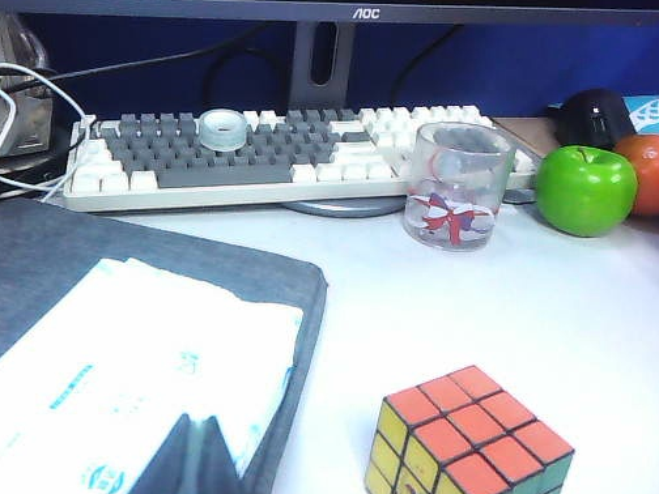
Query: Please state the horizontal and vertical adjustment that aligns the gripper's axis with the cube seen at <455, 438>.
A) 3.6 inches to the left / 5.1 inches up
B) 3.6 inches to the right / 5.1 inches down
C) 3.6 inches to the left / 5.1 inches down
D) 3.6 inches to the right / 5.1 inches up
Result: B
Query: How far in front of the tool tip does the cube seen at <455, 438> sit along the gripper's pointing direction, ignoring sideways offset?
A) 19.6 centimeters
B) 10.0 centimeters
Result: B
